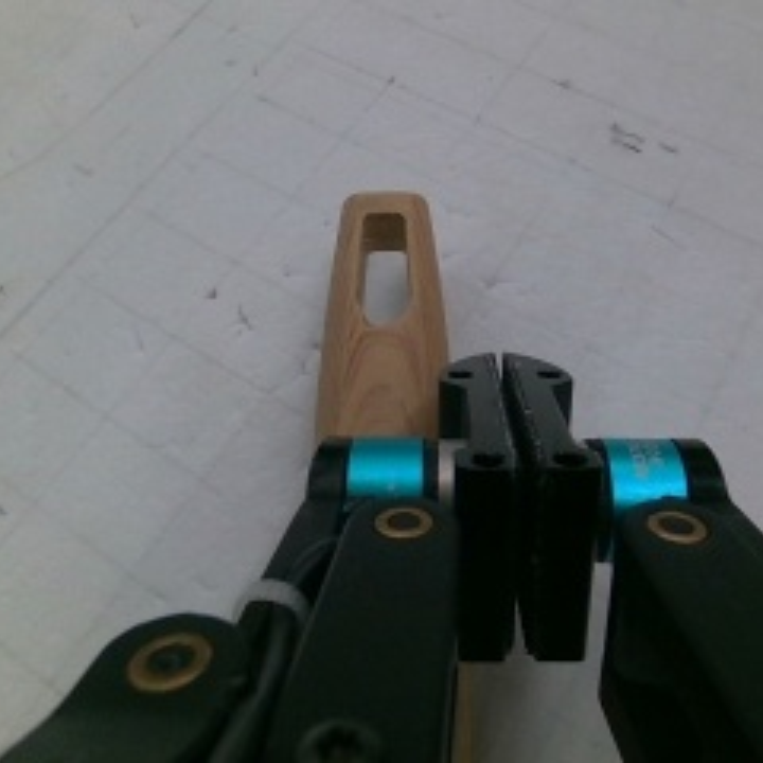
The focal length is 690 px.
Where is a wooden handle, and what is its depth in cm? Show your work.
Location: (383, 360)
Opposite edges: (329, 313), (443, 325)
Size in the image = √((443 − 329)² + (325 − 313)²) = 115 px
Real size ≈ 1.7 cm
Depth = focal length × real size / size in the image = 690 × 1.7 / 115 = 10.2 cm
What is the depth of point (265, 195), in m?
0.152
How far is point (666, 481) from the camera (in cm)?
7.9
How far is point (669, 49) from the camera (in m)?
0.166
